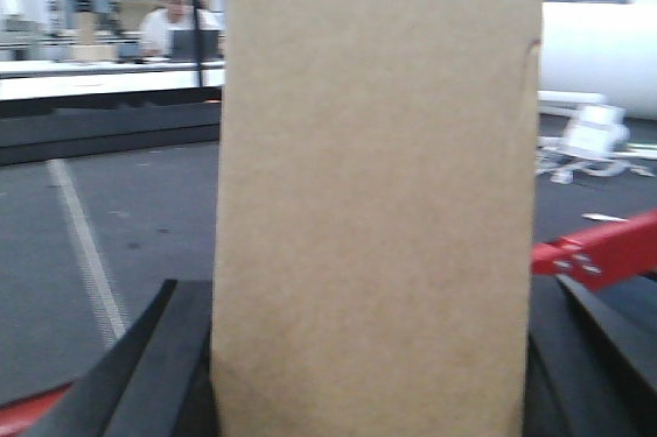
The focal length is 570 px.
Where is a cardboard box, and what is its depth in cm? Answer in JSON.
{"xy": [376, 166], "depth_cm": 9.3}
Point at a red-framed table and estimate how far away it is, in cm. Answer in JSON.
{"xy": [638, 240], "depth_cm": 81.7}
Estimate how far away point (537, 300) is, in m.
0.10
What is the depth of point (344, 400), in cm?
9.3
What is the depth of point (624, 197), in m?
1.05
